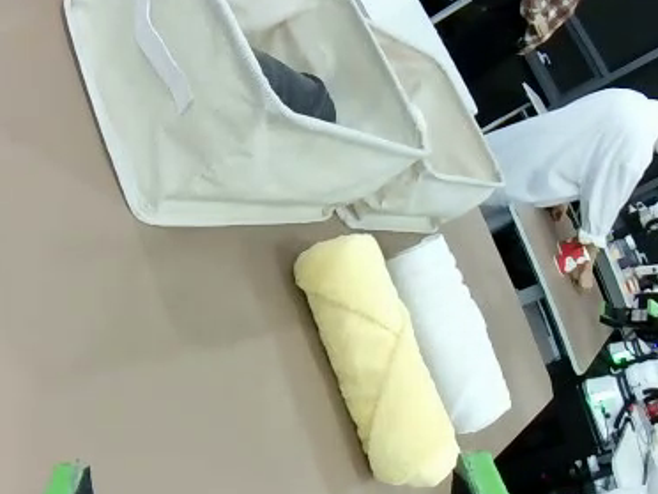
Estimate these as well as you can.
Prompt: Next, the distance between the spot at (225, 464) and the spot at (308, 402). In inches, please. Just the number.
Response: 4.7

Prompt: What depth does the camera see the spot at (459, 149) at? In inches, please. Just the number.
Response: 35.9

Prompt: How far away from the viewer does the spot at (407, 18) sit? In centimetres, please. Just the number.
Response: 148.8

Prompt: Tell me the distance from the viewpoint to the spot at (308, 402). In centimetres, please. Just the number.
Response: 51.2

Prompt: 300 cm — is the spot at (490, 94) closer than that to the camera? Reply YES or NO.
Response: NO

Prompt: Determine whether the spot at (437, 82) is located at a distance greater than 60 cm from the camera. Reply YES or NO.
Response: YES

